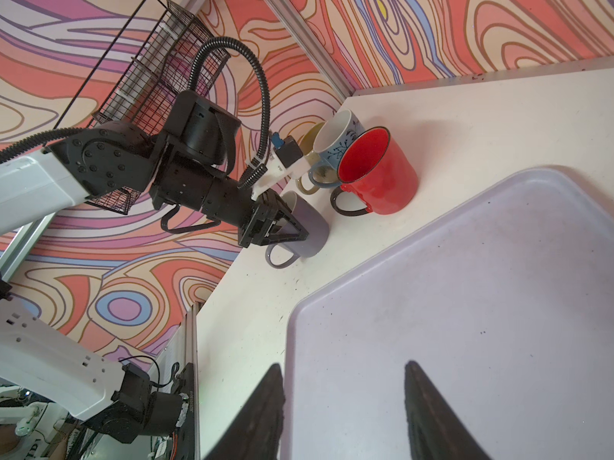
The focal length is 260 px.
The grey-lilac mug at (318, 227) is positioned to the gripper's left.
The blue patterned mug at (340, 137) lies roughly 13 inches from the fingertips.
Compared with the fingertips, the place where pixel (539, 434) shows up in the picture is lower.
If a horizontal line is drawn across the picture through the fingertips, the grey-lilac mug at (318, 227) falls above it.
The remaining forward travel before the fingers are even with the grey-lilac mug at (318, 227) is 13 inches.
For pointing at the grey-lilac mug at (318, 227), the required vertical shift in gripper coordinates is down.
